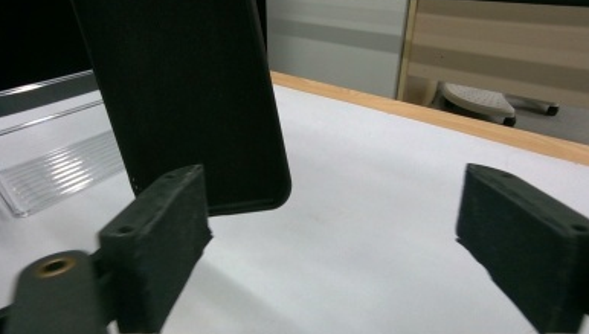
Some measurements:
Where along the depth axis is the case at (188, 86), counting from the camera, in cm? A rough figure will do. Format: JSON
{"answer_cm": 15}

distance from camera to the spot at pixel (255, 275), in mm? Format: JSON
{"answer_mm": 222}

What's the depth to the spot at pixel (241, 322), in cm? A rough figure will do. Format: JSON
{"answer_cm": 19}

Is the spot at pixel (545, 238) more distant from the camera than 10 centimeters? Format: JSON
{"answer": false}

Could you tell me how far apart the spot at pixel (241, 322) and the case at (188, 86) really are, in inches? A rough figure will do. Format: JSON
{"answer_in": 5}

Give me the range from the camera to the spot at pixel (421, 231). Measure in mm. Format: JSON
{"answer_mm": 251}

